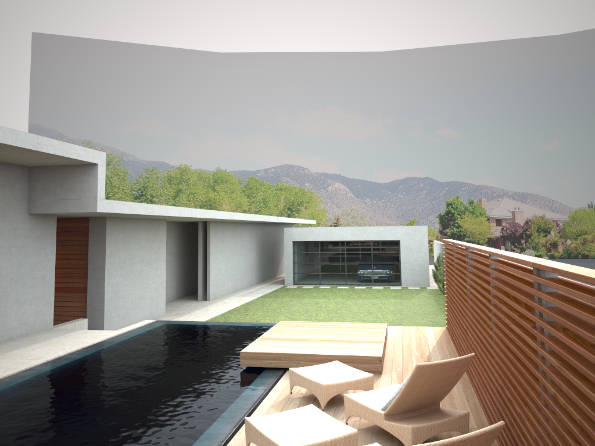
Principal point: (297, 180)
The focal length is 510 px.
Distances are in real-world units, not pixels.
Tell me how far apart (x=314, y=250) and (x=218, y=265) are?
603 cm

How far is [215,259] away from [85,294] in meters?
7.43

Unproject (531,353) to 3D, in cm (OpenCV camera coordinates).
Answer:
(152, 113, 334)

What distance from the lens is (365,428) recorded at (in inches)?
199

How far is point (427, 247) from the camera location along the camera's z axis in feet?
77.5

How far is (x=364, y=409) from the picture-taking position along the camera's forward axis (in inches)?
193

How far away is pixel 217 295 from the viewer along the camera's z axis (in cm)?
2004

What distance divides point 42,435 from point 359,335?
4831 millimetres

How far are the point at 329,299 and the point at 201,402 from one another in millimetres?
13829

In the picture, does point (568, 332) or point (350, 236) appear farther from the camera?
point (350, 236)

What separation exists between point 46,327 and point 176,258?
949cm

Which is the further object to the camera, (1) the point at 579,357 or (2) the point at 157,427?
(2) the point at 157,427

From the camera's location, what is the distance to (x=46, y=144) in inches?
330

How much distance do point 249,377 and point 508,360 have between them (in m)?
3.83

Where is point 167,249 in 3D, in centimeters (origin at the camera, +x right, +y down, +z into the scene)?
(-487, 259, 1916)

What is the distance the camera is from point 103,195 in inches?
392

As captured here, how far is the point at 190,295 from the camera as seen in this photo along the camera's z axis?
68.6 feet

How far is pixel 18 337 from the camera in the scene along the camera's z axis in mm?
9671

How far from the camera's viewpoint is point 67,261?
42.8 ft

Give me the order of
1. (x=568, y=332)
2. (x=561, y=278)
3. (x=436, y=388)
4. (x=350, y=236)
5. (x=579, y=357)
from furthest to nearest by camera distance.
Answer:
(x=350, y=236)
(x=436, y=388)
(x=561, y=278)
(x=568, y=332)
(x=579, y=357)

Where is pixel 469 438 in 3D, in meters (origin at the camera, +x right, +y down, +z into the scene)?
(0.95, 1.43, 2.84)

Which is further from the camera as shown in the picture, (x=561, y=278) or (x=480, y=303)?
(x=480, y=303)

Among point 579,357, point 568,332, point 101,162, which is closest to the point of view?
point 579,357
